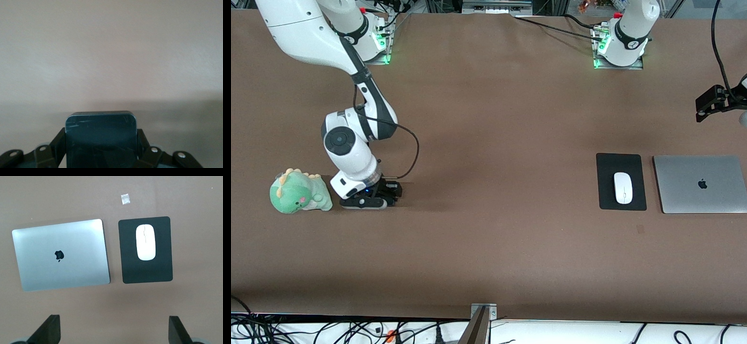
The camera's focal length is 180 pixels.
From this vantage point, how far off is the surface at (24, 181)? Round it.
About 60cm.
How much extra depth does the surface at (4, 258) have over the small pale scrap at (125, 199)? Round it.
About 9cm.
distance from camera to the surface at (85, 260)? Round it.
About 61cm.
